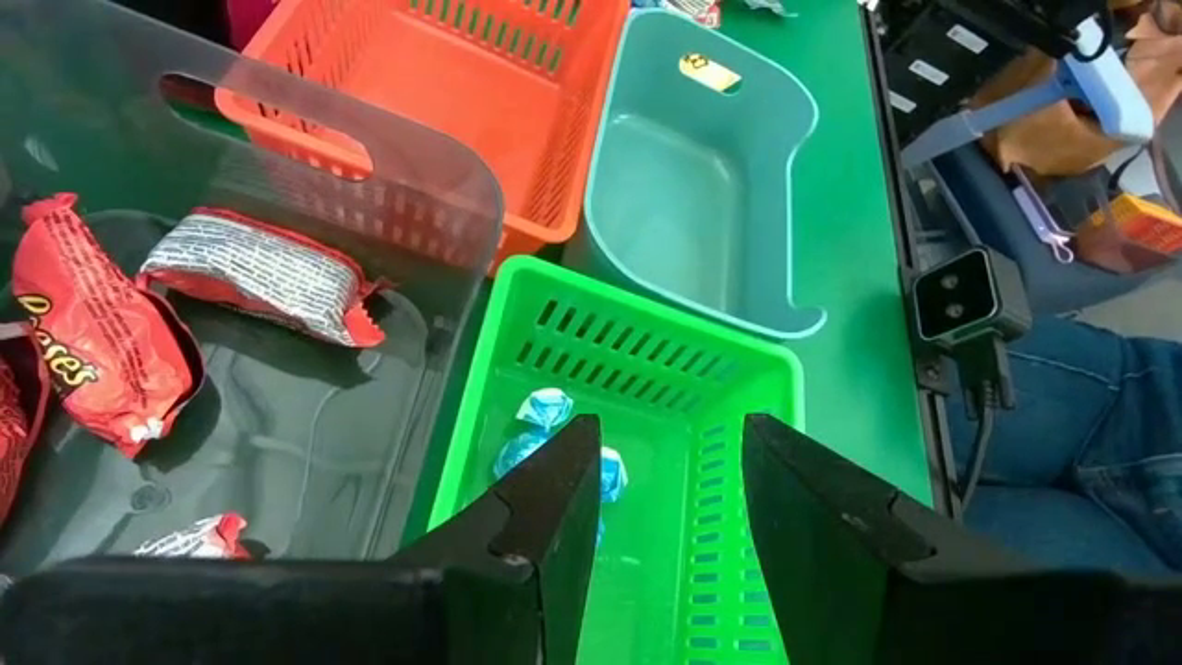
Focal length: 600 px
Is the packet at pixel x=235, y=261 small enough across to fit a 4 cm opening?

yes

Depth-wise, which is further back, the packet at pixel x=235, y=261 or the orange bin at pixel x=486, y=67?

the orange bin

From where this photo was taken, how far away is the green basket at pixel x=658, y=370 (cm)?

about 22.4 cm

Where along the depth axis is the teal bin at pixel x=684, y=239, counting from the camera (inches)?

about 11.7 in

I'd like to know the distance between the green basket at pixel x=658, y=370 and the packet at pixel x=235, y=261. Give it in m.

about 0.145 m

